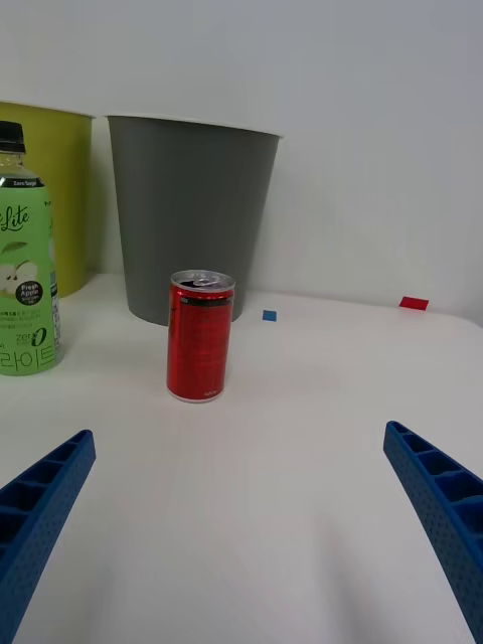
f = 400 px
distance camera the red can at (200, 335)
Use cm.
31.4 centimetres
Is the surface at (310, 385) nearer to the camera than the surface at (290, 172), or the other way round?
the surface at (310, 385)
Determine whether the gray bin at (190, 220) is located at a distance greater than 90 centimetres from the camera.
no
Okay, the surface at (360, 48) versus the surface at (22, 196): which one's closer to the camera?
the surface at (22, 196)
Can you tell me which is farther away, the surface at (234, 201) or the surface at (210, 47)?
the surface at (210, 47)
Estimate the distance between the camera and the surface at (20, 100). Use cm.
54.5 centimetres
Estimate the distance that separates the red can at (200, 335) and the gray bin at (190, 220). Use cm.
16.3 centimetres
